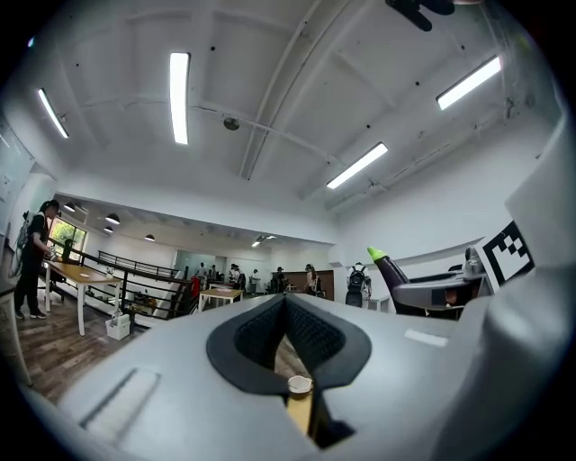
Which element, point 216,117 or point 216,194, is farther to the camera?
point 216,194

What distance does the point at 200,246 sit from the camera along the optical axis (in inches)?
220.05

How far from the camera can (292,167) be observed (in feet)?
10.05

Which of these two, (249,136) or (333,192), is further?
(333,192)

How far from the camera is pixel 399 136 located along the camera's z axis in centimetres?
187.6

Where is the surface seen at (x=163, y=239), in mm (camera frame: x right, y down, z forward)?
(-5451, 542, 4916)

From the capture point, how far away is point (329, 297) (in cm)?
422.8

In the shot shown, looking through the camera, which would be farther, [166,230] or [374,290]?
[166,230]

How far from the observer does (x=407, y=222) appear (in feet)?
8.00

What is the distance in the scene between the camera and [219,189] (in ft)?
9.58

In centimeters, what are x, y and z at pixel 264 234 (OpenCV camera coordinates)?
(-49.2, 15.9, 324.0)

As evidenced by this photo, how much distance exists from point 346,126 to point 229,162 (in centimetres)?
268.9

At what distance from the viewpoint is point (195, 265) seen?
18.440ft

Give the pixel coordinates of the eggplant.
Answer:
(389, 269)

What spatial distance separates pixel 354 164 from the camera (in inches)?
78.45

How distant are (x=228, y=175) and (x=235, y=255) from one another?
3.93m

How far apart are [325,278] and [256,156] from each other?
4.40m

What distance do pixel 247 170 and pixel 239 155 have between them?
16.84 inches
